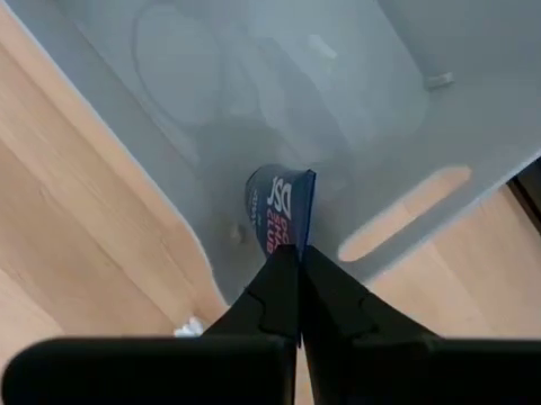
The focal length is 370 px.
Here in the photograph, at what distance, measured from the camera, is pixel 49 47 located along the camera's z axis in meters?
0.125

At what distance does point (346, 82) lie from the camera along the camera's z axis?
18.3 centimetres

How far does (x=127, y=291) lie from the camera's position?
19.6cm

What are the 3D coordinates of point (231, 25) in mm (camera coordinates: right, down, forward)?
(-19, -85, 175)

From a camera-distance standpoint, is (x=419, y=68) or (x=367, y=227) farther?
(x=419, y=68)

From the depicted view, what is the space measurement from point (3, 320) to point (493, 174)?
23.9 cm

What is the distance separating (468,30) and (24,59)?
0.197 meters

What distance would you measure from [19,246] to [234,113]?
132mm

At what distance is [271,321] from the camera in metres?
0.063

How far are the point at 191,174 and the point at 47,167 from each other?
0.237 feet

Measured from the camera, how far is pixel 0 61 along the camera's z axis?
0.171m

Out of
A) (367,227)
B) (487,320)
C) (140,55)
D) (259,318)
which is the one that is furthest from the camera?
(487,320)

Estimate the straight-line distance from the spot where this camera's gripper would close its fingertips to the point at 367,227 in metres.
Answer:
0.046

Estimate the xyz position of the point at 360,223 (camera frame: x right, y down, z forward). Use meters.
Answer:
(0.036, 0.008, 0.148)

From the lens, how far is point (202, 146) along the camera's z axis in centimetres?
18.4

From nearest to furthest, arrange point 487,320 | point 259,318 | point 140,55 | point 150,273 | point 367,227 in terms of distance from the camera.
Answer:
point 259,318 < point 367,227 < point 140,55 < point 150,273 < point 487,320

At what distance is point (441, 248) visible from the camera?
0.673 ft

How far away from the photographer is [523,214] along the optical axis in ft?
0.674

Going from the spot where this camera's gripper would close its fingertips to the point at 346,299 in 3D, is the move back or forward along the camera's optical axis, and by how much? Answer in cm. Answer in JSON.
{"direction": "back", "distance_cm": 3.7}

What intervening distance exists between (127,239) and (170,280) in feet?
0.104

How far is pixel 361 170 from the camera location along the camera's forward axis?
0.622 feet

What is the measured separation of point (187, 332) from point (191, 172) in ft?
0.294

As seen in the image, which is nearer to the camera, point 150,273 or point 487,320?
point 150,273

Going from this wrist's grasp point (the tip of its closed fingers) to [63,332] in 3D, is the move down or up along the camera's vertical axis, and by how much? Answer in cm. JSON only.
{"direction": "down", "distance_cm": 5.3}

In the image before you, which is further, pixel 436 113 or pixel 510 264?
pixel 510 264

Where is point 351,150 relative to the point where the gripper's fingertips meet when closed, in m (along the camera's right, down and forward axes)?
(0.033, -0.045, 0.079)

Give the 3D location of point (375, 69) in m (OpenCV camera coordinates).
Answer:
(0.052, -0.066, 0.182)
